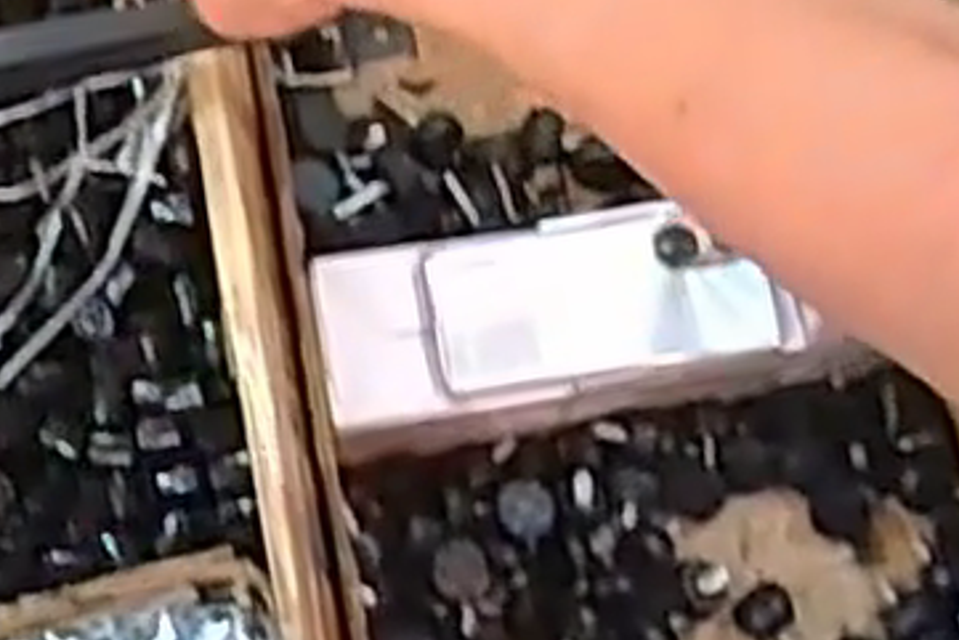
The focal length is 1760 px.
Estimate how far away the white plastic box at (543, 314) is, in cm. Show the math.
Opposite edges: (328, 410), (826, 329)
True size ≈ 23.4 cm
Size in pixels = √((826 − 328)² + (410 − 329)²) = 505 px
Distance = focal length × true size ÷ size in pixels = 1760 × 23.4 ÷ 505 = 81.6 cm
